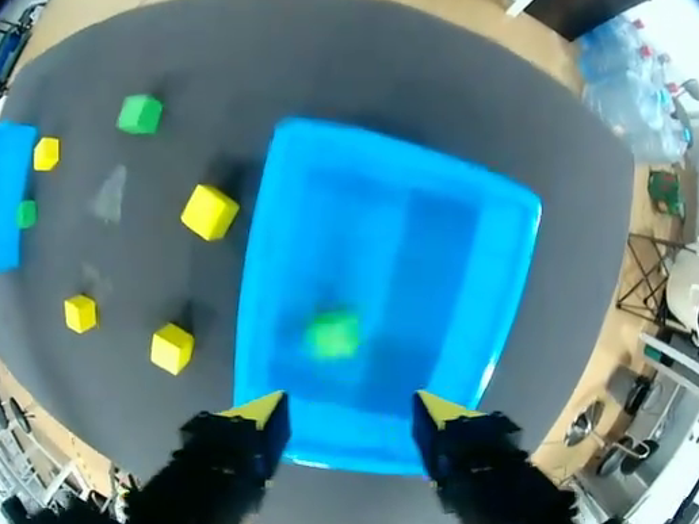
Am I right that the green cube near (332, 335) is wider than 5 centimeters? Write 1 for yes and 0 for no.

0

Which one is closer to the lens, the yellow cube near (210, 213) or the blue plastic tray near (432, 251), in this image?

yellow cube

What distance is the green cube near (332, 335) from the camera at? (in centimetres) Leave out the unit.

20.1

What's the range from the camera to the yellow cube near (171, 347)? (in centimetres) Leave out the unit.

20.7

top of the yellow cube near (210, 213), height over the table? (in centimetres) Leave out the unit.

3.0

